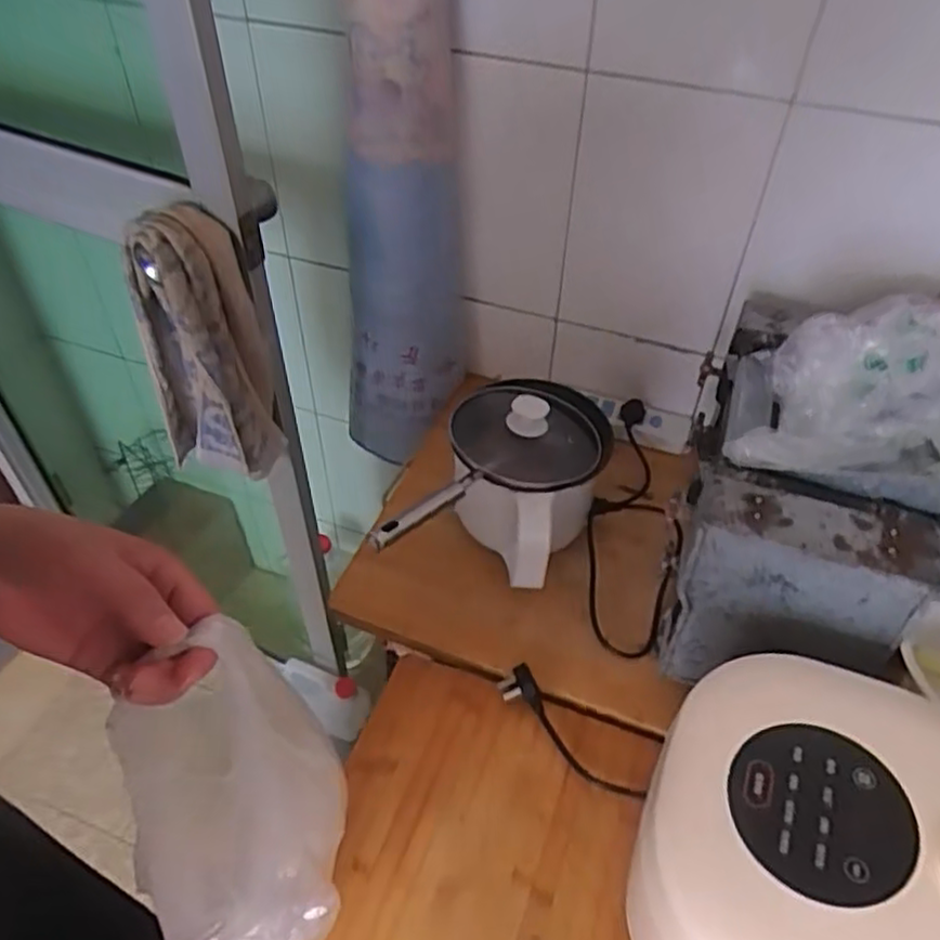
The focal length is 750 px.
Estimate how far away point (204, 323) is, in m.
0.74
